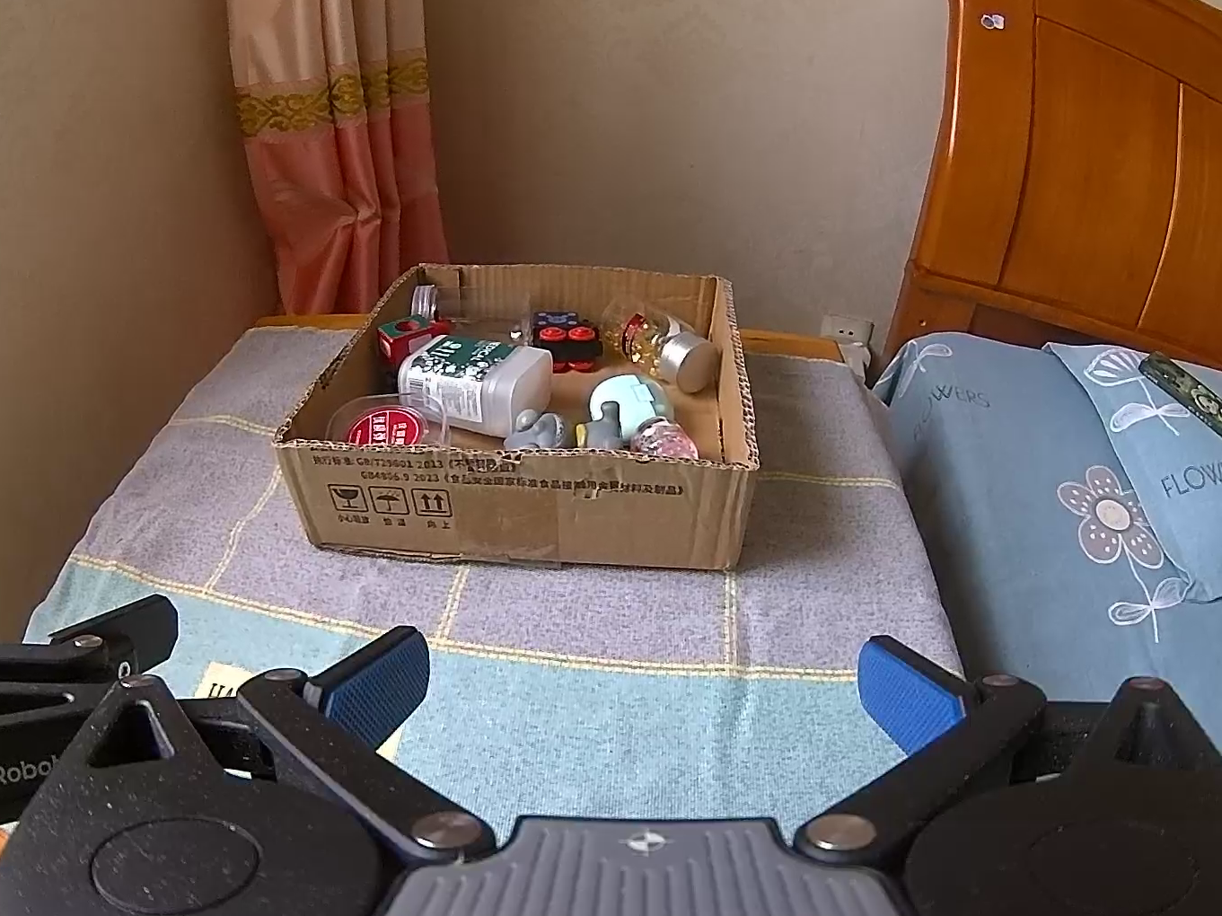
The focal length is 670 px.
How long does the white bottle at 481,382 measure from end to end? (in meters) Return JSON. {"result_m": 0.098}
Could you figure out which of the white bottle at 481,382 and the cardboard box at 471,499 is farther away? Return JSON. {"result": "white bottle"}
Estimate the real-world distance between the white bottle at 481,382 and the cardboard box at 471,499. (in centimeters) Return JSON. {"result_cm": 8.8}
